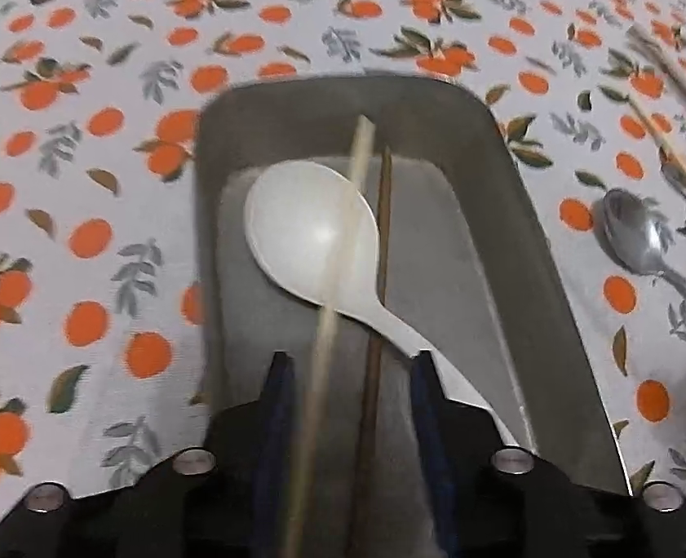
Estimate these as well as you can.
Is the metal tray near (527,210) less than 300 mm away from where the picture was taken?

yes

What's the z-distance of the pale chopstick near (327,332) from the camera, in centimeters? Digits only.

20

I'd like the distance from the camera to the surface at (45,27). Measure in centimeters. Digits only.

28

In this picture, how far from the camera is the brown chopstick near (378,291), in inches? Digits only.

8

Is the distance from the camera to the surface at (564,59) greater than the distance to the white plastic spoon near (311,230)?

yes

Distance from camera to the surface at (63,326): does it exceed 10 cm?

yes

